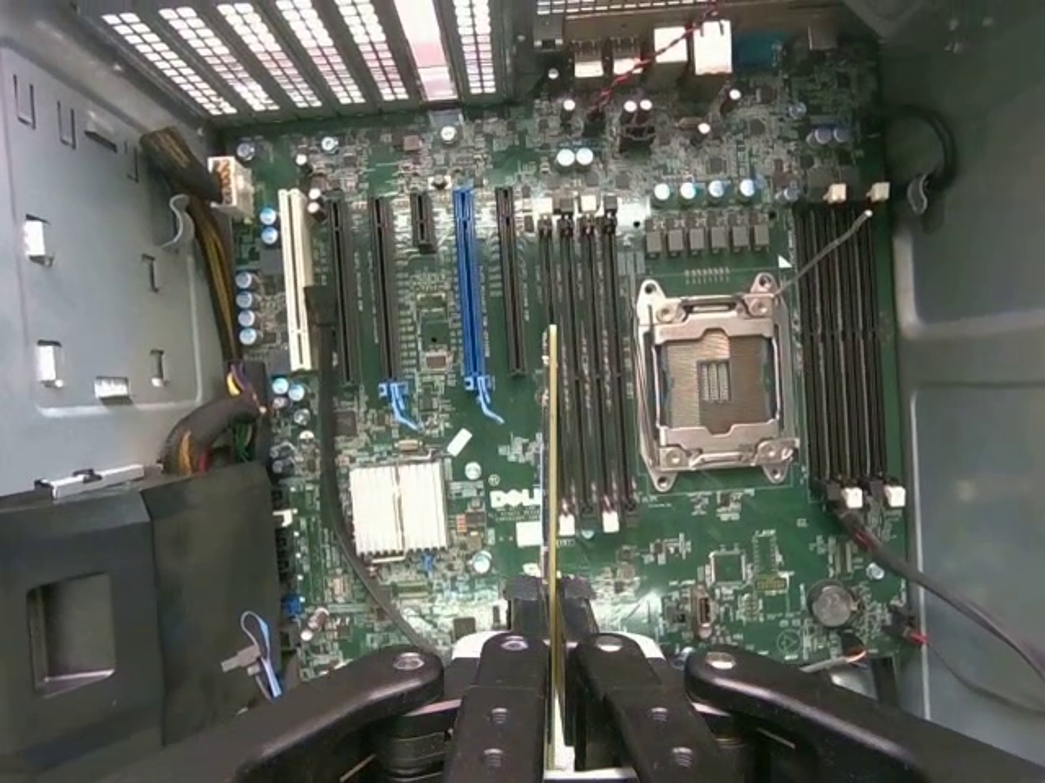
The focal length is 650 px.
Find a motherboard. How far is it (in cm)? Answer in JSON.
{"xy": [644, 219], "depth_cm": 31.7}
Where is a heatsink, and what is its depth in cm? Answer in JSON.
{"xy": [397, 498], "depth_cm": 31.6}
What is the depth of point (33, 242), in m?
0.196
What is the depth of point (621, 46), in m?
0.299
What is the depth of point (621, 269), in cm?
31.7
